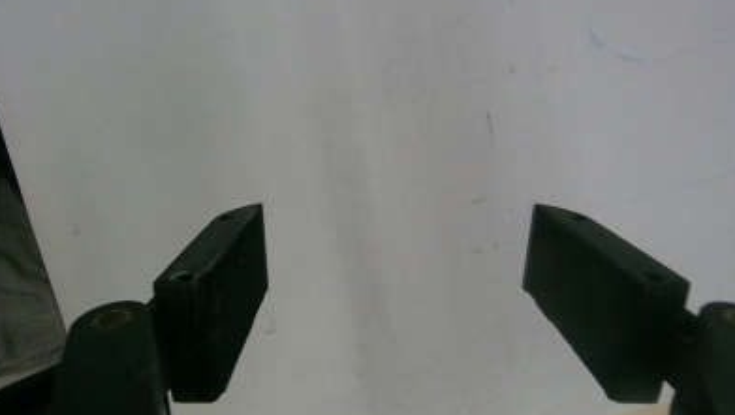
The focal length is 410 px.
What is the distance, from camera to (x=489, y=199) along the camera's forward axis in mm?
219

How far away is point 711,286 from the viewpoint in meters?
0.235

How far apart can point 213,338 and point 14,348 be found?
35.3cm

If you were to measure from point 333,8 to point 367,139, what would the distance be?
6.7cm

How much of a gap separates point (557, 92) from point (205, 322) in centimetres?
21.2

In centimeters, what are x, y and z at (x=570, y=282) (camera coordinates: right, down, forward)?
(4.4, 1.6, 8.8)

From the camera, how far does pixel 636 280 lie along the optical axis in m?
0.070

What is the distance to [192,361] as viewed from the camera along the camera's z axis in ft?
0.231

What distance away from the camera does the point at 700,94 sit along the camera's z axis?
22.6cm

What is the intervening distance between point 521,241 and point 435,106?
86mm

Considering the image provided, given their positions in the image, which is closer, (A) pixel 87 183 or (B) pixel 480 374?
(A) pixel 87 183

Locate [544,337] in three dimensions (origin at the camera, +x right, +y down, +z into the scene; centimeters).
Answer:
(9.8, 7.2, 22.7)

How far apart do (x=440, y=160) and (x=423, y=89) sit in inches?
1.48

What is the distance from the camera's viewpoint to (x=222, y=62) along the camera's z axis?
0.657ft

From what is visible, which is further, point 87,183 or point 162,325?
point 87,183

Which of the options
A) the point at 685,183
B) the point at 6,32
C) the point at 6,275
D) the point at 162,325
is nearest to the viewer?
the point at 162,325

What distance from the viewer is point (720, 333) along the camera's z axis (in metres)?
0.063

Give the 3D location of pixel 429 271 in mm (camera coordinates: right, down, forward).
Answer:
(33, 34, 218)

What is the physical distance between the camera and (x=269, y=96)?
204 millimetres

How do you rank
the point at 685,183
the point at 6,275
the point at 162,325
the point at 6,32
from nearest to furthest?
the point at 162,325
the point at 6,32
the point at 685,183
the point at 6,275

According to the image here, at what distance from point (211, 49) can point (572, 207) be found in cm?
20.5

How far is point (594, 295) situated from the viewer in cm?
8.1
